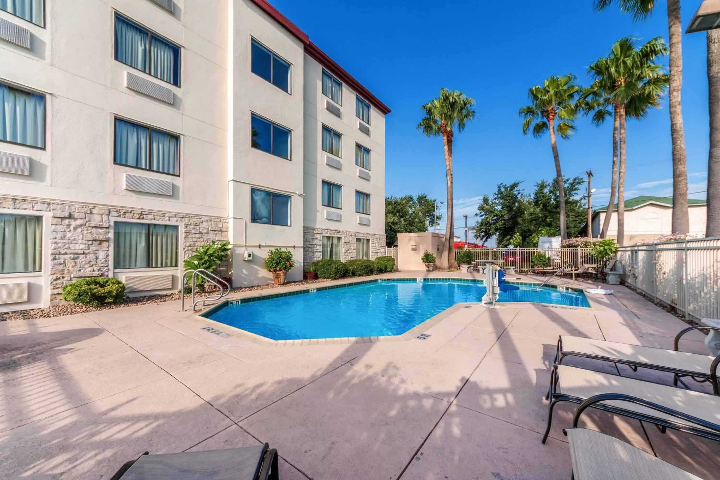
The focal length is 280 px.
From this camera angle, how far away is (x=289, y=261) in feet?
37.8

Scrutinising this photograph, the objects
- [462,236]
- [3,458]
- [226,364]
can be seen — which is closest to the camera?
[3,458]

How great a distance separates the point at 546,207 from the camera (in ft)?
80.7

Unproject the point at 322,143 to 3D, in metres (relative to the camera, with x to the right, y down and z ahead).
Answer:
(-1.89, -4.89, 14.33)

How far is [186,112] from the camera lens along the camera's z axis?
366 inches

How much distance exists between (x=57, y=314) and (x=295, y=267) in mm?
7353

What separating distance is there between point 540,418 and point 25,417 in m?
4.42

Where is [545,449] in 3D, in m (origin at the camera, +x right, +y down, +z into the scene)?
(1.33, 1.51, 2.04)

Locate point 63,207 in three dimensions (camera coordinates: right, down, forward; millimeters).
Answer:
(-7287, -806, 6949)

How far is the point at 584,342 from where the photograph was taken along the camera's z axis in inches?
126

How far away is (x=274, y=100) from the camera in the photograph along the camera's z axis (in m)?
11.7

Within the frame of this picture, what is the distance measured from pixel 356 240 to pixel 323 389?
13739 millimetres

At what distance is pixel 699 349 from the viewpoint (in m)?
4.05

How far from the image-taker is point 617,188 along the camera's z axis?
16.2 metres

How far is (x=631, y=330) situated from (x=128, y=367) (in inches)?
301

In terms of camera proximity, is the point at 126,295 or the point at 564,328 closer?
the point at 564,328

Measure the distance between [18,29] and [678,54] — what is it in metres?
16.7

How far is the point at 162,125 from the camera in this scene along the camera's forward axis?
872 centimetres

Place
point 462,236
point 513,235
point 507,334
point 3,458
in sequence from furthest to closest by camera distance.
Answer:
point 462,236, point 513,235, point 507,334, point 3,458

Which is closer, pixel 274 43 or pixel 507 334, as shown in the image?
pixel 507 334

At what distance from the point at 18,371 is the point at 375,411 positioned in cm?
429

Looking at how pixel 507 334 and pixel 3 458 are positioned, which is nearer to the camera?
pixel 3 458

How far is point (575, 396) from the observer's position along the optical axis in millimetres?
2117
